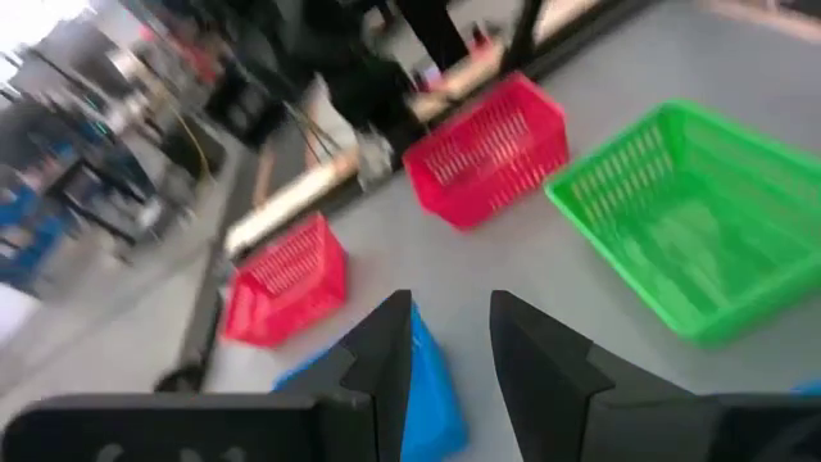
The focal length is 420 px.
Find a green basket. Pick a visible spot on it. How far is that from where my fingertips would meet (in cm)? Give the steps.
Where the fingertips would meet: at (452, 307), depth ≈ 11.0 cm
Green basket: at (690, 199), depth ≈ 30.5 cm
Forward = object depth - fingertip depth = 30.5 - 11.0 = 19.5 cm
Right of the fingertips ≈ 19.5 cm
Down from the fingertips ≈ -4.5 cm
Straight-line distance = sqrt(forward^2 + right^2 + down^2) = sqrt(19.5^2 + 19.5^2 + (-4.5)^2) = 27.9 cm
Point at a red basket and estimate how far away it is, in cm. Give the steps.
Position in the image: (309, 293)
Opposite edges: (223, 330), (342, 250)
Span in pixels = sqrt((342 - 223)^2 + (330 - 250)^2) = 143 px
Physical span ≈ 16.1 cm
Distance = focal length * physical span / span in pixels = 420 * 16.1 / 143 = 47.3 cm
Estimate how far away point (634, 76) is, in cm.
41.5
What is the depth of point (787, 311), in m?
0.23
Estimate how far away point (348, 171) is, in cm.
61.8
